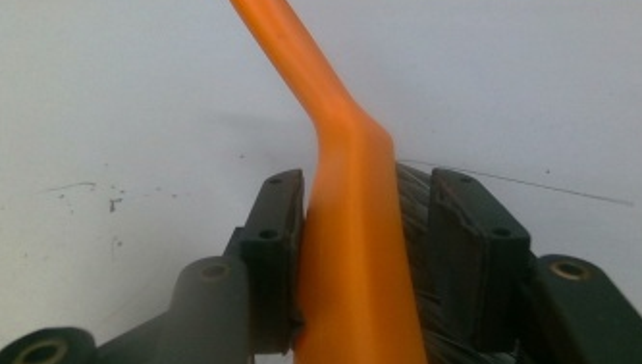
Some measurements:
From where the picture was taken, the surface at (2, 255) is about 18.5 centimetres away.
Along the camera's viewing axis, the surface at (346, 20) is 27.6 centimetres out.
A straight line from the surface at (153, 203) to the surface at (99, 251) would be 3.0 centimetres long.
